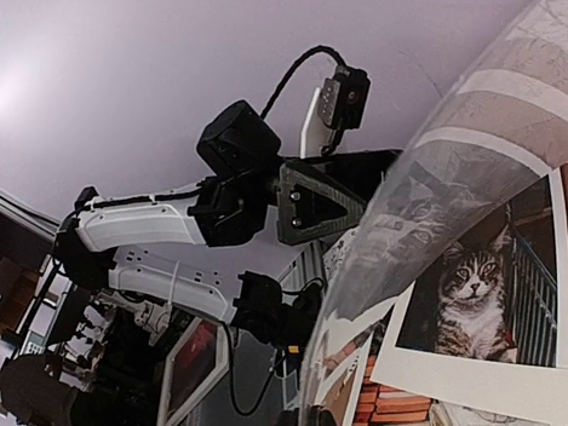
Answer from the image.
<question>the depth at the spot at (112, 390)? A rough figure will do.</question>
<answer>291 cm</answer>
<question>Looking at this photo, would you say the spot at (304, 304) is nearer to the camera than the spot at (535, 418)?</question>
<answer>no</answer>
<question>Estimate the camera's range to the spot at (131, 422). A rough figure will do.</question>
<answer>276 cm</answer>
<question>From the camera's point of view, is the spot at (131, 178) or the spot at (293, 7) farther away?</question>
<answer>the spot at (131, 178)</answer>
